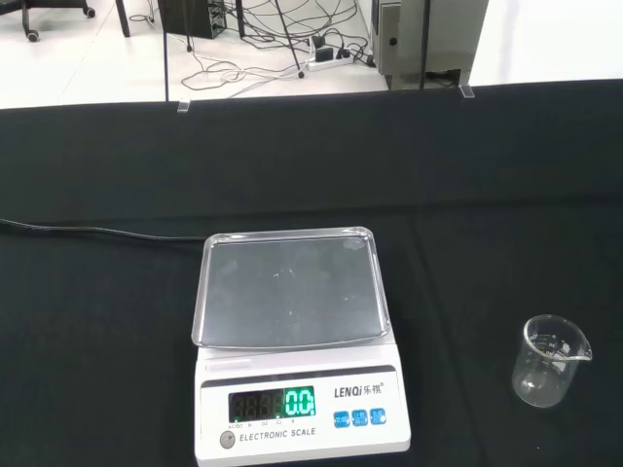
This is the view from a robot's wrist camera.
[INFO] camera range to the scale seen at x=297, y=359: 21.5 in
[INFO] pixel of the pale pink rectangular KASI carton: not in frame
